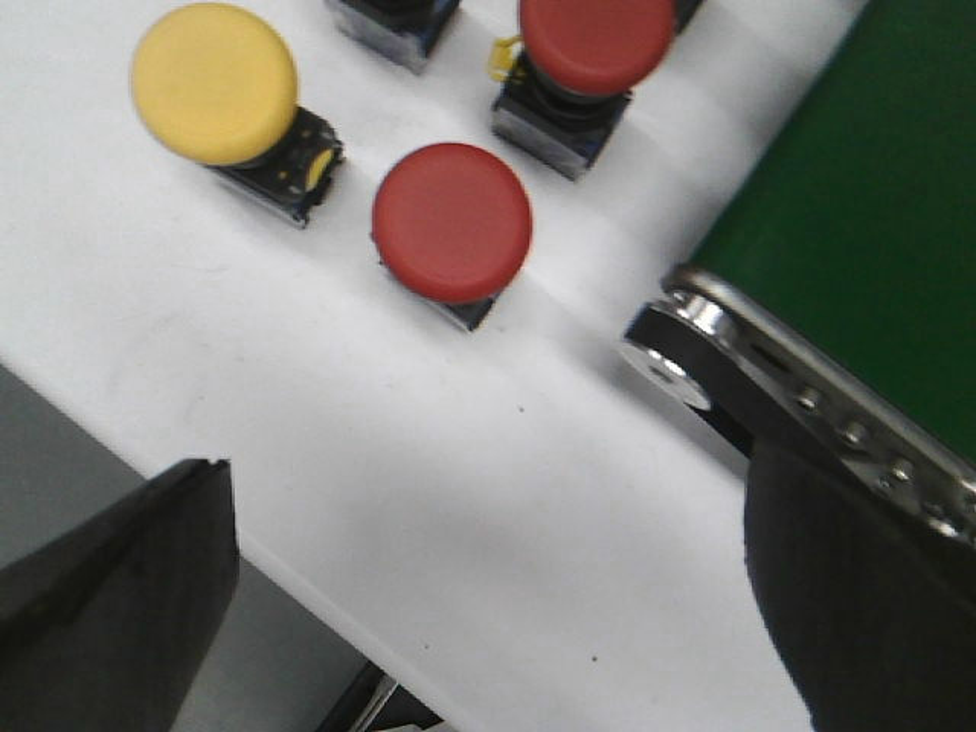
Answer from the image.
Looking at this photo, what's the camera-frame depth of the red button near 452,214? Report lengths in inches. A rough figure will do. 7 in
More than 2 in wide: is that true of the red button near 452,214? nope
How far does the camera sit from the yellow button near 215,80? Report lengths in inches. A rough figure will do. 7 in
